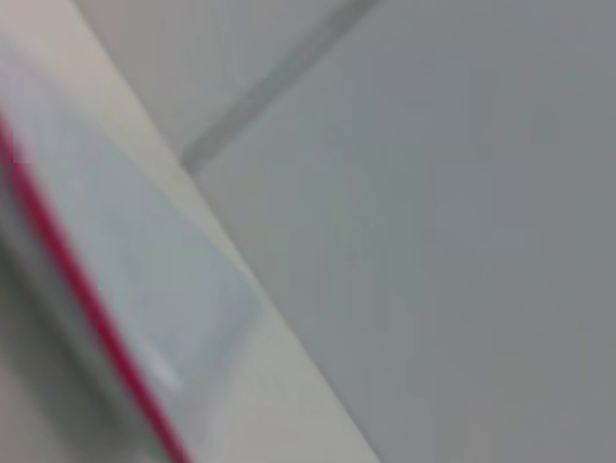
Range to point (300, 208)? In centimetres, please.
Roughly 47.2 centimetres from the viewpoint.
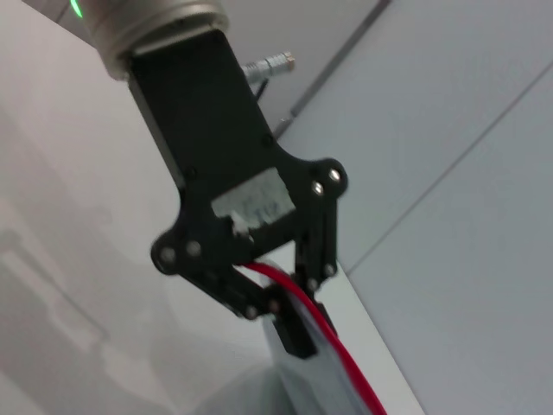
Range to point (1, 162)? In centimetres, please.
Roughly 28.1 centimetres from the viewpoint.
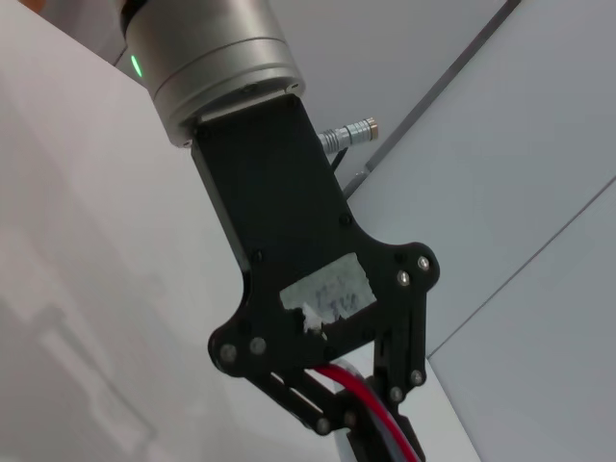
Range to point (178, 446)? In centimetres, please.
Roughly 23.6 centimetres from the viewpoint.
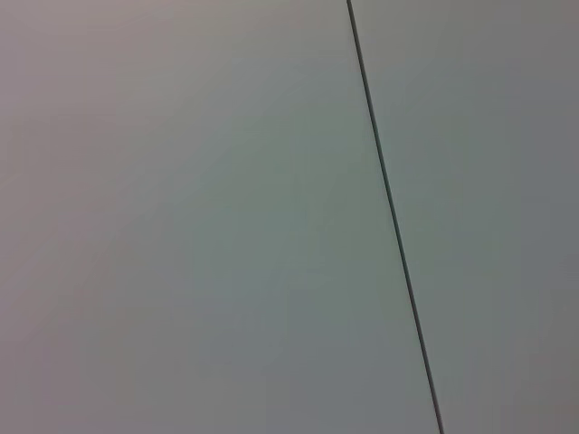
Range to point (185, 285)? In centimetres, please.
Roughly 34.4 centimetres from the viewpoint.
